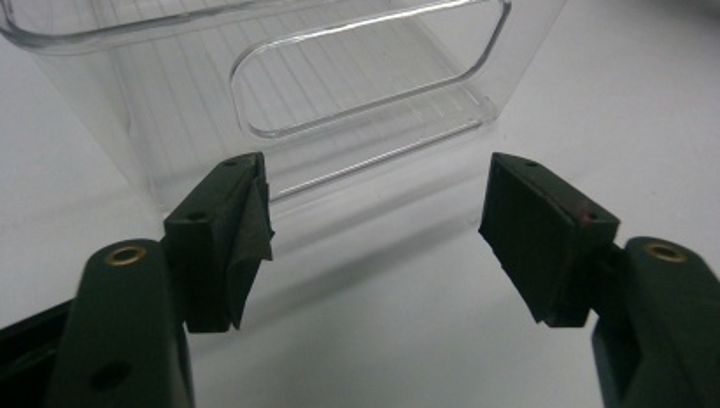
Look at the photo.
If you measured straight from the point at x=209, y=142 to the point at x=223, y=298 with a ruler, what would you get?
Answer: Just about 9.3 cm.
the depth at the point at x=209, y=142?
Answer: Maybe 15.1 cm.
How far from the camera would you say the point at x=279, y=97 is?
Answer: Approximately 16.9 cm.
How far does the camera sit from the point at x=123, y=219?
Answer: 13.2 cm or so.
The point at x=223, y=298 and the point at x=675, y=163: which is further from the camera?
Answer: My answer is the point at x=675, y=163.
